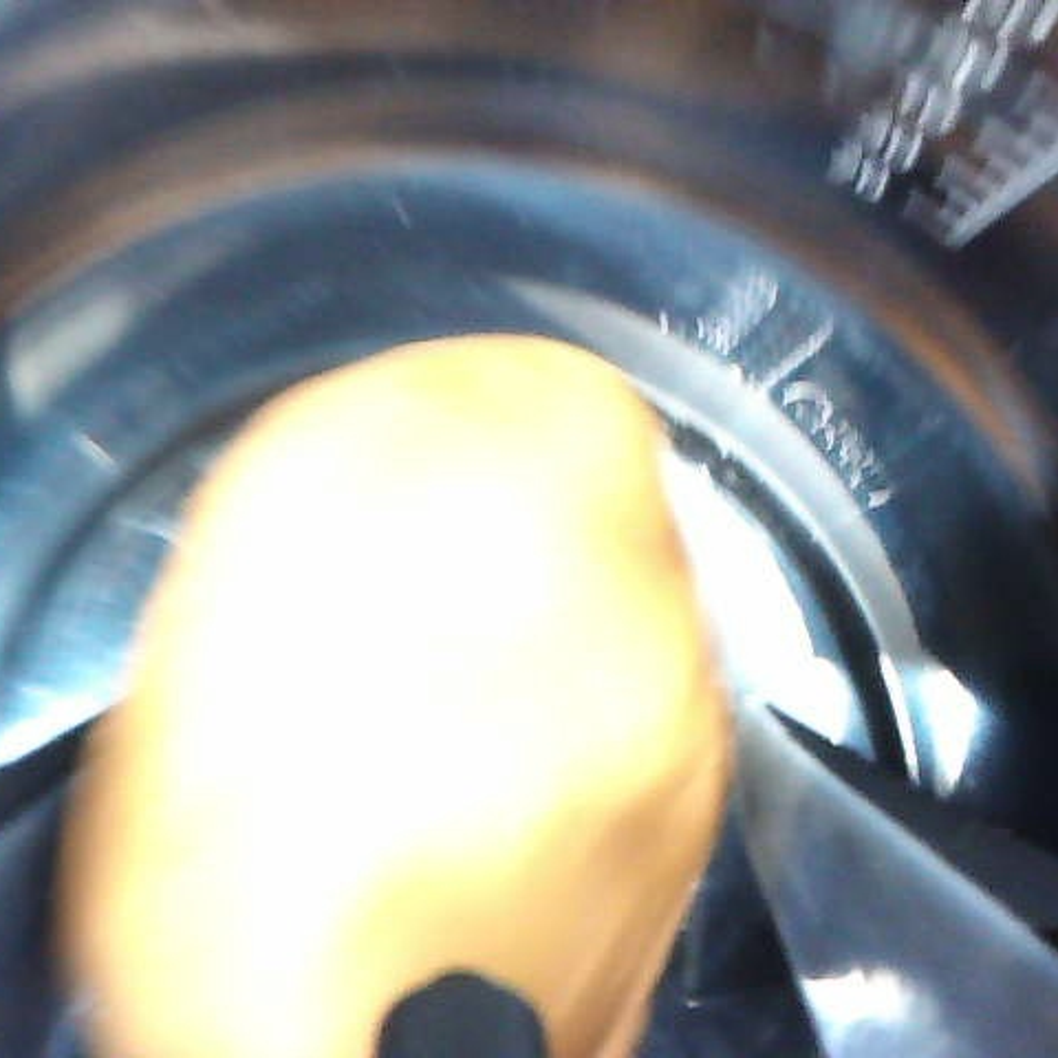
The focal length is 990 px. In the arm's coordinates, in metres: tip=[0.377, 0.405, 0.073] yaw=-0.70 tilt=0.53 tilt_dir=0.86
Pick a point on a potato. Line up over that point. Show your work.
Potato: at (395, 706)
Going straight down, the gripper lands at: (444, 717)
Offset right in the picture ≈ -0.004 m
Offset up in the picture ≈ 0.002 m
Picture right, in the arm's axes = (cos(yaw), sin(yaw)) = (cos(-0.70), sin(-0.70)) = (0.765, -0.644)
Picture up, in the arm's axes = (-sin(yaw), cos(yaw)) = (0.644, 0.765)
Move = offset right × picture right + offset up × picture up = -0.004 × (0.765, -0.644) + 0.002 × (0.644, 0.765) = (-0.002, 0.004) m
Goal = tip + move = (0.377, 0.405) + (-0.002, 0.004) = (0.375, 0.409) m
Length of the move = √((-0.002)² + 0.004²) = 0.004 m
Lined up already (within 0.02 m)? 0.004 < 0.02, so yes
